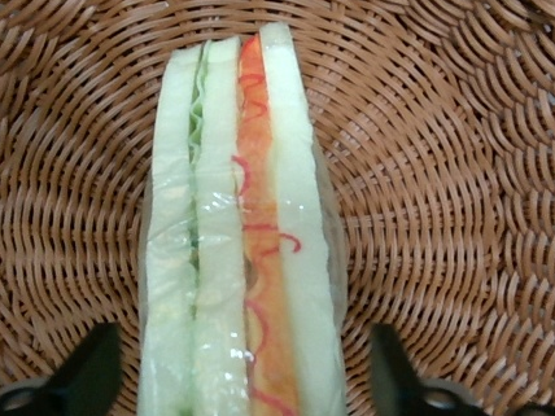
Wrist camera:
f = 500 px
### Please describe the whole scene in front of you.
A sandwich in clear wrapping lies on a brown woven basket, with its cut side showing pale bread and green and orange layers. Thin red strands show along the orange layer. The dark fingers of my gripper are at the lower left and lower right.

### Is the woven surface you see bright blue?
No, it's brown.

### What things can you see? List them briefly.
A wrapped sandwich, a woven basket, gripper fingers

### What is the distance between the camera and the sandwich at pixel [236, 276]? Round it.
13 centimeters

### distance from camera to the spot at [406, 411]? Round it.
11 centimeters

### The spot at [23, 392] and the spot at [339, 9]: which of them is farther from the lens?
The spot at [339, 9]

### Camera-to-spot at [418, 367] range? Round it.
23 centimeters

